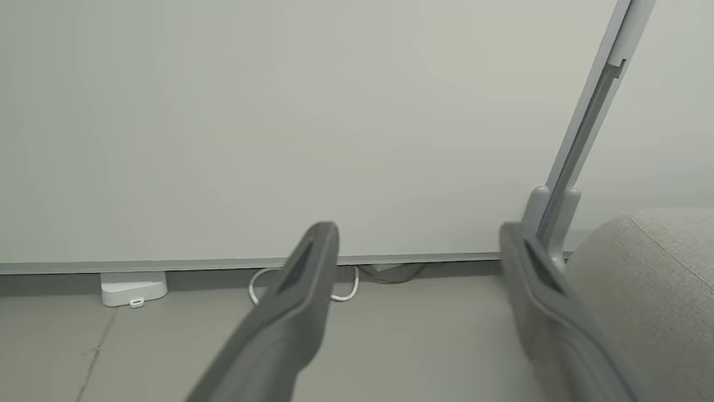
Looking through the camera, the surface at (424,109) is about 67 cm away.
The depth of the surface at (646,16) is 64 cm.
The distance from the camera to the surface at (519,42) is 64 cm.
